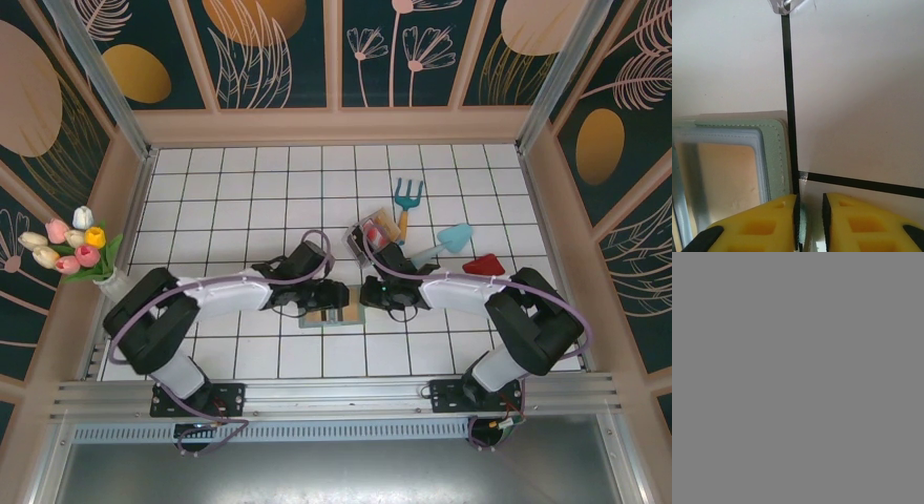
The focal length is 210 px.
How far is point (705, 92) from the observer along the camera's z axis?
0.115m

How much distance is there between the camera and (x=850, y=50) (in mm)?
75

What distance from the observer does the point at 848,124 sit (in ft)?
0.267

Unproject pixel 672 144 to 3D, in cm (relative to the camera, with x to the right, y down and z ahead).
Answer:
(-8.0, 1.2, 13.5)

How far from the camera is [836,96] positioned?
8.1 cm

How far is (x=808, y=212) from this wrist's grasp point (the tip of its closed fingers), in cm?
0.9

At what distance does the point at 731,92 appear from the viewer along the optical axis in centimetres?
10.6

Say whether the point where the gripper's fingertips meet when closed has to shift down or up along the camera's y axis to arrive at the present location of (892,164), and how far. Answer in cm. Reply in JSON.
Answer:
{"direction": "up", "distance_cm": 2.1}

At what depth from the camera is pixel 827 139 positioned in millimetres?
87

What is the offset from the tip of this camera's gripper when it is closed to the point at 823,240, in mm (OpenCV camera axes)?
(6, 19, 5)

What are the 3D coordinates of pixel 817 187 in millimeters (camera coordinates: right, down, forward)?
(9, 28, 93)

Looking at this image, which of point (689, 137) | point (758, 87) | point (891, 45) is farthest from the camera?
point (689, 137)

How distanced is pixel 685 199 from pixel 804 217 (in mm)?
88

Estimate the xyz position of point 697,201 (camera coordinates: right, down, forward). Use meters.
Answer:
(-0.065, 0.049, 0.135)

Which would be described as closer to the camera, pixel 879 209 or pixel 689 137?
pixel 879 209

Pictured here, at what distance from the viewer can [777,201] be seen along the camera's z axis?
0.081 metres

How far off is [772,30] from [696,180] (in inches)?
3.94

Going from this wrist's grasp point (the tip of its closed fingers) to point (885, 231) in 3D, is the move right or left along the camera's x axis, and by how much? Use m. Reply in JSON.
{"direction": "right", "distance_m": 0.019}

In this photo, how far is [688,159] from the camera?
130 millimetres

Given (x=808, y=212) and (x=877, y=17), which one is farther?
(x=808, y=212)

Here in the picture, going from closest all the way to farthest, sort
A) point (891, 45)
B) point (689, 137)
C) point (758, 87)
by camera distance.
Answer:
point (891, 45), point (758, 87), point (689, 137)

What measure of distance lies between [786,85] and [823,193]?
51mm

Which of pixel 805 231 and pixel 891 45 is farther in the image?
pixel 805 231

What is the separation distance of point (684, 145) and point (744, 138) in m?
0.049

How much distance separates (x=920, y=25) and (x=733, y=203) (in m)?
0.121

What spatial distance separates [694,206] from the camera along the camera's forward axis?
13.8 cm
